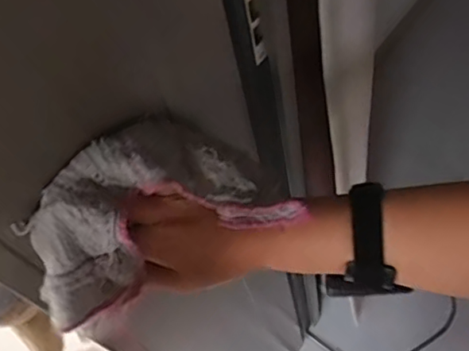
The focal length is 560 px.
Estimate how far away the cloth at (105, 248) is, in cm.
36.8
